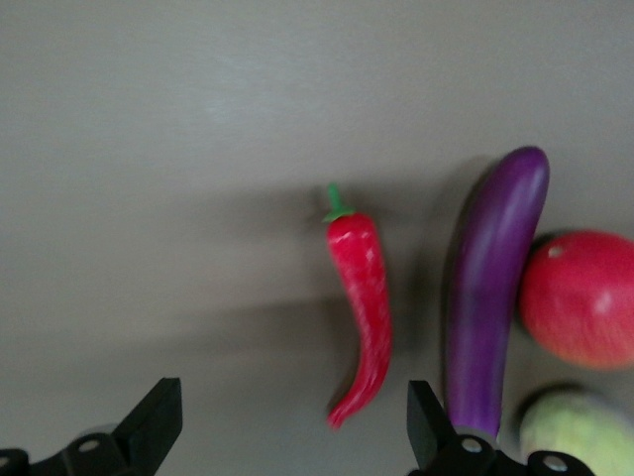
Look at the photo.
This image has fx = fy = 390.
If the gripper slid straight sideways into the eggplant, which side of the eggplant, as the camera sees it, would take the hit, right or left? left
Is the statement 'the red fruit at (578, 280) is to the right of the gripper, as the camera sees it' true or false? true
